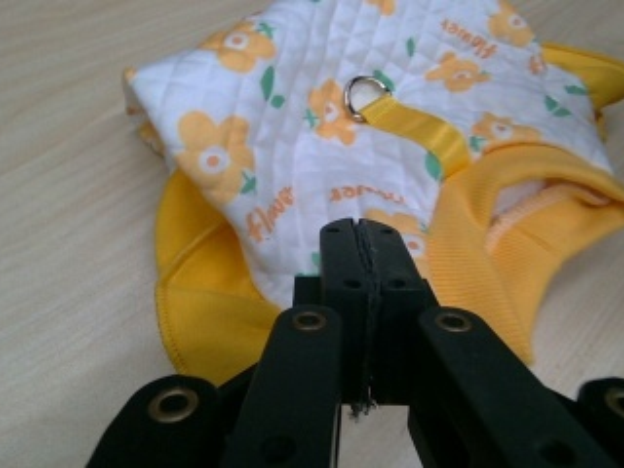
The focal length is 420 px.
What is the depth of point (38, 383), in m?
0.131
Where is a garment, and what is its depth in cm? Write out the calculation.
Position in the image: (496, 203)
Opposite edges: (164, 197), (608, 165)
Apparent size = √((608 - 164)² + (197 - 165)²) = 445 px
Physical size ≈ 18.3 cm
Distance = focal length · physical size / apparent size = 420 · 18.3 / 445 = 17.3 cm
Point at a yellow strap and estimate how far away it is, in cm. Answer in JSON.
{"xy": [392, 117], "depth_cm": 18.1}
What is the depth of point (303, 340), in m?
0.066
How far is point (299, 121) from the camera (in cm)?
16.6
